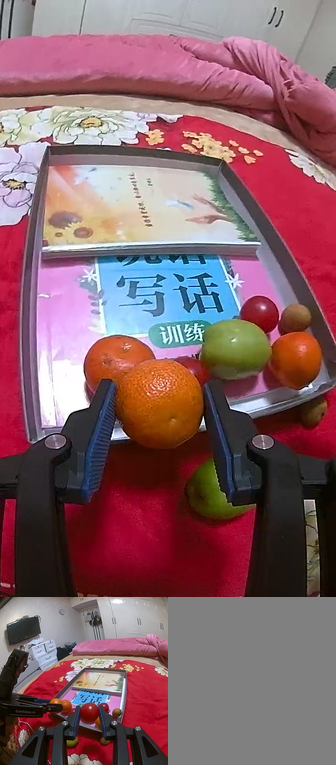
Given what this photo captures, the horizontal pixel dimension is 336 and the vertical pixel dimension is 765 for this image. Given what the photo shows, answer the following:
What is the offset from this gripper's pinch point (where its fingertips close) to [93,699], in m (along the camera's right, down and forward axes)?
(0.022, 0.015, 0.136)

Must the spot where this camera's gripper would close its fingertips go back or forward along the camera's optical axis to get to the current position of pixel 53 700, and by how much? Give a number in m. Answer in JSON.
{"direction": "forward", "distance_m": 0.060}

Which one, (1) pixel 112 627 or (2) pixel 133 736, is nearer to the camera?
(2) pixel 133 736

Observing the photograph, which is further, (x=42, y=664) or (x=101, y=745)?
(x=42, y=664)

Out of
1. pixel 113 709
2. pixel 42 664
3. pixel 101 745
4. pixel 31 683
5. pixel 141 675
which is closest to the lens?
pixel 101 745

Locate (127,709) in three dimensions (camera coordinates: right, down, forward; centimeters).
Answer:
(12.4, 8.1, 19.5)

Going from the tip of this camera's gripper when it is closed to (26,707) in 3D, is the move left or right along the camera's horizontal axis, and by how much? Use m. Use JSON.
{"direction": "left", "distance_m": 0.096}

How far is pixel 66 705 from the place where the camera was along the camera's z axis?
22.3 centimetres

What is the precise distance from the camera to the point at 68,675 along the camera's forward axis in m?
0.445

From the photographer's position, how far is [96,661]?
541 mm

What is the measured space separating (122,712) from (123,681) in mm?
157

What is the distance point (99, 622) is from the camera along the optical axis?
8.310 feet

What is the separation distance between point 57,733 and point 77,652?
878mm

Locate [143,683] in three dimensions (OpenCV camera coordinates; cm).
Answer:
(24.4, 0.4, 26.1)

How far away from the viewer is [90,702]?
0.831 feet

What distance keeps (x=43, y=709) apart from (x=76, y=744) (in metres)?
0.117

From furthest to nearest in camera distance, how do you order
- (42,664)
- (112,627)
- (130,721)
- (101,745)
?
(112,627) → (42,664) → (130,721) → (101,745)

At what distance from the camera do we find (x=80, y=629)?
2.795 metres

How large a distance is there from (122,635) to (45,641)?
2.186 meters

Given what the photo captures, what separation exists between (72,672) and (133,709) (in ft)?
1.270

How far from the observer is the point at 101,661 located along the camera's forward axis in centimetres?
52.9

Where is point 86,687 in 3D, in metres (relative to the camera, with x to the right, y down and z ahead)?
(0.011, 0.025, 0.308)

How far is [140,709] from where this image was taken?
6.95 inches

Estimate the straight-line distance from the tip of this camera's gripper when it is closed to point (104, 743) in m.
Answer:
0.093

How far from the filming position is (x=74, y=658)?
2.629 feet

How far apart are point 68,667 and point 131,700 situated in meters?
0.454
